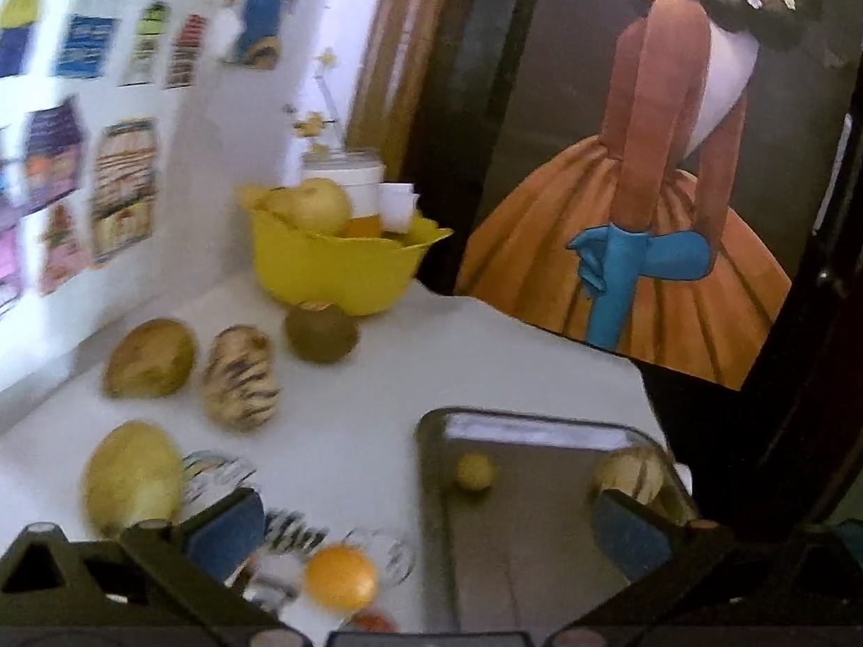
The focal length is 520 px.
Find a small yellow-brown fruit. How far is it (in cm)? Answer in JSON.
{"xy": [474, 472], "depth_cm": 32.5}
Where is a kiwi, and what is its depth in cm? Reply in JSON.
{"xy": [323, 332], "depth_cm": 40.9}
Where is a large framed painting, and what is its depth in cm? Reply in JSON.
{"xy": [667, 165], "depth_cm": 71.4}
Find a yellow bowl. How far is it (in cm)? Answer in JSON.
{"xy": [340, 269], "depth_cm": 44.8}
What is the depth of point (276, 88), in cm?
47.8
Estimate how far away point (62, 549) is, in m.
0.07
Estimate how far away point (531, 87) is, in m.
0.69
